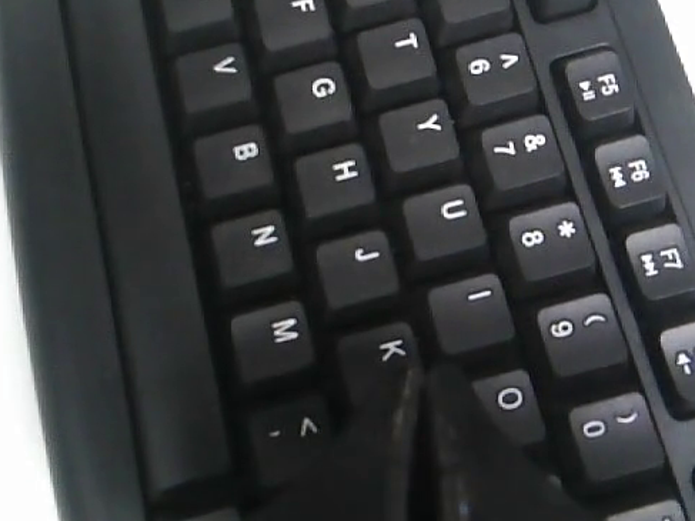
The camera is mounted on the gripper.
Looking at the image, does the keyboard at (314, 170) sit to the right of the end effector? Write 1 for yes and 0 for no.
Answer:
0
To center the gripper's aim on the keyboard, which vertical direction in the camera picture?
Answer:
Should be up.
